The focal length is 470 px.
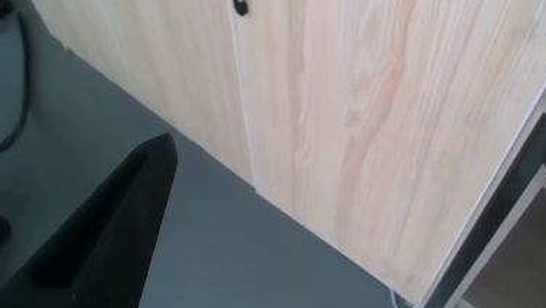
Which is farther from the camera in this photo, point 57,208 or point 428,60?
point 57,208

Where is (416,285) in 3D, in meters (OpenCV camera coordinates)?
(0.279, 0.254, 0.889)

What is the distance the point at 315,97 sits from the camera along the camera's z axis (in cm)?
70.8

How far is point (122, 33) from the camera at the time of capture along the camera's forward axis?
103.3cm

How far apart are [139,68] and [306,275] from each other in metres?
0.60

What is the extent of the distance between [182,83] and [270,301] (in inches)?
19.75

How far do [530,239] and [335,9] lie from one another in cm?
70.8

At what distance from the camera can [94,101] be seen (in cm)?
139.9

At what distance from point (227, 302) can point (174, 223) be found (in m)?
0.23

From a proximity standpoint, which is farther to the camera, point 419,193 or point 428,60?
point 419,193

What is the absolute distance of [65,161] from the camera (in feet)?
4.20

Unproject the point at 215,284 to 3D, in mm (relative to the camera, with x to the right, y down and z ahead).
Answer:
(-123, 290, 1066)

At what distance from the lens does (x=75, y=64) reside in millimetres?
1490

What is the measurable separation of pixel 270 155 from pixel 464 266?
0.45m

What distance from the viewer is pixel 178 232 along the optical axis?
45.10 inches

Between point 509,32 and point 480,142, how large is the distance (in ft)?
0.51

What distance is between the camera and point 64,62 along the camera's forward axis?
1.50m

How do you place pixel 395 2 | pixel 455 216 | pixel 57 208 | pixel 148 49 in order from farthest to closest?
1. pixel 57 208
2. pixel 148 49
3. pixel 455 216
4. pixel 395 2

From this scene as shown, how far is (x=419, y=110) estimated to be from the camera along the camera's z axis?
0.59 m

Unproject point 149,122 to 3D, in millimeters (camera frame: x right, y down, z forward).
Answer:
(-335, -86, 1348)

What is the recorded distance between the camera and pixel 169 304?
3.428 feet

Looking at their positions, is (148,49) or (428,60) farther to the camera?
(148,49)

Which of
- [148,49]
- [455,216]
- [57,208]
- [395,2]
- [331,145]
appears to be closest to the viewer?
[395,2]
